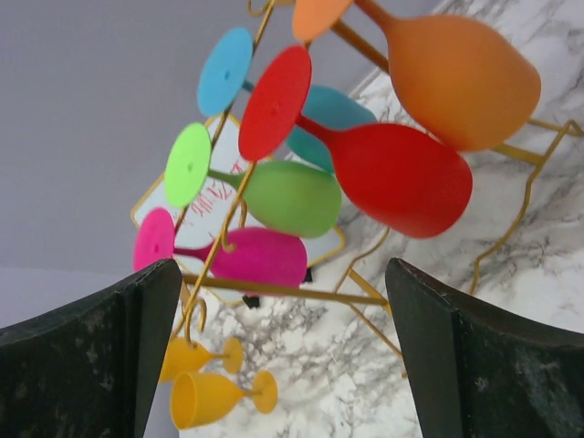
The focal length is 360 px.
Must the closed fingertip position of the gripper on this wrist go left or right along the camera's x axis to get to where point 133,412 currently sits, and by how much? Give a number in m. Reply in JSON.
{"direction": "left", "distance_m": 0.043}

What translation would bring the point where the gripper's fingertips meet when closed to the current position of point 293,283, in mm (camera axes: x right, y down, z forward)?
(4, 50, 253)

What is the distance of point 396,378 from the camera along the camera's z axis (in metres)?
0.484

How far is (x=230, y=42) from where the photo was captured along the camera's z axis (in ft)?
0.963

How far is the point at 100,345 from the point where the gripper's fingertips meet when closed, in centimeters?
7.4

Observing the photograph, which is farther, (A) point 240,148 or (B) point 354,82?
(B) point 354,82

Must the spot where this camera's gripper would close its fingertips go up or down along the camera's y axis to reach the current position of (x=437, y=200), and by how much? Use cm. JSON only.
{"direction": "up", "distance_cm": 3.5}

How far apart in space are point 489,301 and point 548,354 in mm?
421

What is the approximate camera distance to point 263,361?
0.686 metres

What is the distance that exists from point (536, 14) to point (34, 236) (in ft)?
3.242

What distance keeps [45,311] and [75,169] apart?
42.6cm

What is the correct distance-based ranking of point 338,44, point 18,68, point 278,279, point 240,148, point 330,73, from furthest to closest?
point 330,73, point 338,44, point 18,68, point 278,279, point 240,148

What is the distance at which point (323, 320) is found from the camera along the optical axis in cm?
60.0

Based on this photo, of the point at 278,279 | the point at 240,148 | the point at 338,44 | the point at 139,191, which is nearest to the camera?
the point at 240,148

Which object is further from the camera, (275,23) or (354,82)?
(354,82)

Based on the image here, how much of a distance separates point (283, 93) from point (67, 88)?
454 mm

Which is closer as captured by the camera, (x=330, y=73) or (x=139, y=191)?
(x=330, y=73)

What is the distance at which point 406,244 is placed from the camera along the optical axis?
0.516 meters

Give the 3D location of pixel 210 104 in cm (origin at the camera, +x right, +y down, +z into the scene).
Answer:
(-7.0, -9.8, 29.7)

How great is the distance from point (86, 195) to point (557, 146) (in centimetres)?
78.5

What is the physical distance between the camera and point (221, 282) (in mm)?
312

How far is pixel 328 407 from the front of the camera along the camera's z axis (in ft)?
1.815

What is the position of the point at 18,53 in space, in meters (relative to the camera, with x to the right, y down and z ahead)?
(-0.355, -0.216, 0.454)

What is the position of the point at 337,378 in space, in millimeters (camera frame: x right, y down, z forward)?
(66, 244, 555)

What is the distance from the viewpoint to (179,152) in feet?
1.059

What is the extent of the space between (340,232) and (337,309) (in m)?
0.131

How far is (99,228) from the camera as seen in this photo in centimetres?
82.1
